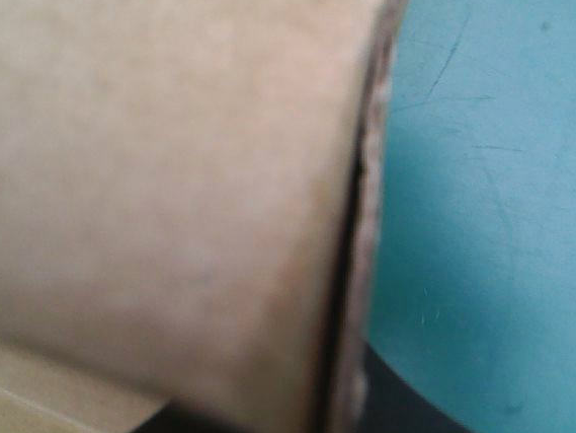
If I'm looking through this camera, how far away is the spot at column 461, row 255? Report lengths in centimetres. About 21.3 centimetres from the camera.
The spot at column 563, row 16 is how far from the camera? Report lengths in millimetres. Maybe 205 millimetres.
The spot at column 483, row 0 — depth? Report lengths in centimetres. Maybe 21.4 centimetres.
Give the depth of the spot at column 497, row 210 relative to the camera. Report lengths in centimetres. About 21.0 centimetres.
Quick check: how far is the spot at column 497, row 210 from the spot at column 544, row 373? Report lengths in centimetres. Roughly 6.6 centimetres.
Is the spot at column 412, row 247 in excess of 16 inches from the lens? no
